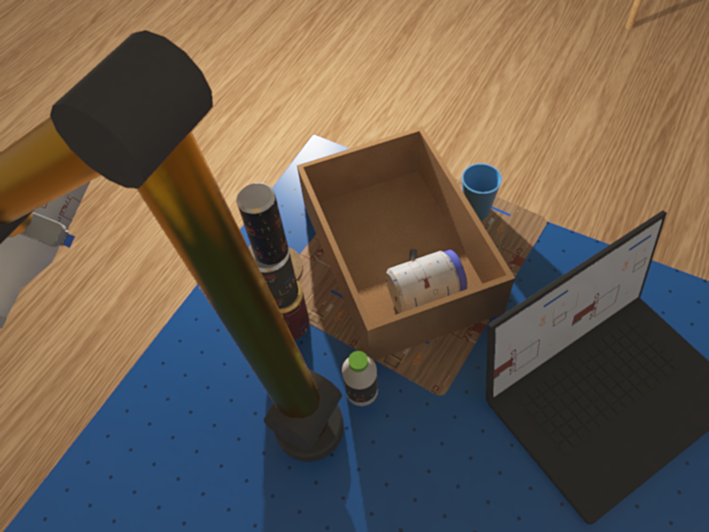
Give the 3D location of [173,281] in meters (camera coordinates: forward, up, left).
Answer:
(1.958, -0.048, 0.561)

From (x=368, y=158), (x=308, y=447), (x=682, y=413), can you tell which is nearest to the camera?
(x=308, y=447)

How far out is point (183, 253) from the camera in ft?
2.009

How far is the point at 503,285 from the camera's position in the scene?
105.0 centimetres

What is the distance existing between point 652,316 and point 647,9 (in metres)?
1.943

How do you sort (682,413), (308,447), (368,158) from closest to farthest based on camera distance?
(308,447) < (682,413) < (368,158)

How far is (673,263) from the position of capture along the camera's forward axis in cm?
189.5

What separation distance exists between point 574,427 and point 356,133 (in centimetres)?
149.0

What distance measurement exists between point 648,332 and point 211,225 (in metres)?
0.830

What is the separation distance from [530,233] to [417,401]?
1.352 ft

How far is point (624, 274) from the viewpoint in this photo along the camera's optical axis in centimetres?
102.7

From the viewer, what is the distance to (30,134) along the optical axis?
0.575 metres

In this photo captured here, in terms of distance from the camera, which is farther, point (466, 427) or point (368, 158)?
point (368, 158)

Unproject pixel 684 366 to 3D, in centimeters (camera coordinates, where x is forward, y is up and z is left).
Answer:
(105.6, -16.8, -55.1)

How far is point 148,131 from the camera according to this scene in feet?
1.554

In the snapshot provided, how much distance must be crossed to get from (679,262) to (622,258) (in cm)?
106.8

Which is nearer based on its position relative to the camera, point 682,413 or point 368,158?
point 682,413

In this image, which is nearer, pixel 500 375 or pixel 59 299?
pixel 500 375

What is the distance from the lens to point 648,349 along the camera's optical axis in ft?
3.527

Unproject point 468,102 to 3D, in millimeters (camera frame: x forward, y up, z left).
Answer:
(2316, 599, -417)

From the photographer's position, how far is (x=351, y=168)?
1.253 m

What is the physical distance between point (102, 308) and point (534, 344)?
4.579 feet

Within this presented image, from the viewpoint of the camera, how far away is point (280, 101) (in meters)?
2.373
